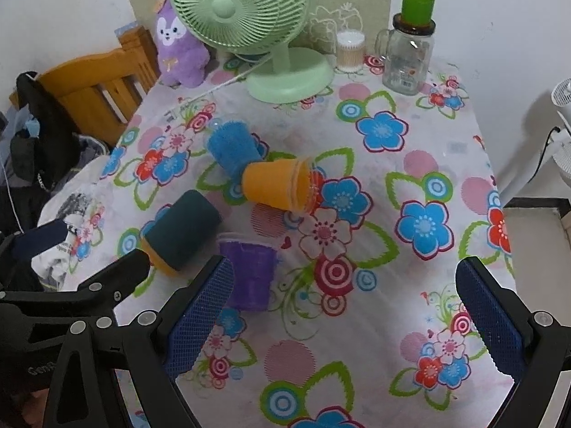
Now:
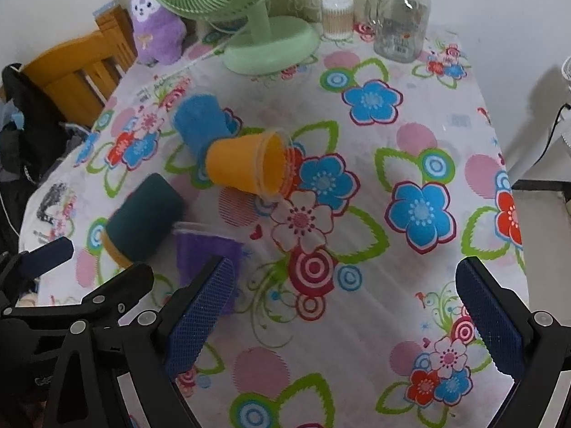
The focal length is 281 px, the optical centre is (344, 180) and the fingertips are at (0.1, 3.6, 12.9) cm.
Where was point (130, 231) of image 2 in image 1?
[171, 241]
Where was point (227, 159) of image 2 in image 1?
[263, 180]
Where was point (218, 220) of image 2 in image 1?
[251, 232]
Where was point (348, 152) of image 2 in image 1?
[362, 175]
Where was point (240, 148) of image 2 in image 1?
[274, 171]
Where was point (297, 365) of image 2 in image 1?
[322, 355]
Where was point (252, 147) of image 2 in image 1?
[285, 171]
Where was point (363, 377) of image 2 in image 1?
[378, 364]
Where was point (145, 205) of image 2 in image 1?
[184, 218]
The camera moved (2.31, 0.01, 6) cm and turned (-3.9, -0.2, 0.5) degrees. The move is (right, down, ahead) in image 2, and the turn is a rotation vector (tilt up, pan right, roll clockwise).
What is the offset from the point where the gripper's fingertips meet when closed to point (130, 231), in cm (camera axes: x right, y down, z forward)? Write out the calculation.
Match in image 1: (171, 241)
Lens distortion: too large to triangulate
Estimated depth ≈ 23.8 cm
Right of the camera ≈ -23.4 cm
Down from the camera ≈ 5.5 cm
From the fingertips = (right, down, depth) - fingertips = (-23.4, 5.5, 23.8) - (0.1, 3.6, 12.9) = (-23.5, 1.9, 10.9) cm
Is that point where the fingertips would close? no
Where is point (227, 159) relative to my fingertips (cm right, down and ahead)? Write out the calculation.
Match in image 1: (263, 180)
Lens distortion: too large to triangulate
Estimated depth ≈ 27.4 cm
Right of the camera ≈ -12.1 cm
Down from the camera ≈ -2.2 cm
From the fingertips = (right, down, depth) - fingertips = (-12.1, -2.2, 27.4) - (0.1, 3.6, 12.9) = (-12.2, -5.8, 14.5) cm
Is that point where the fingertips would close? no
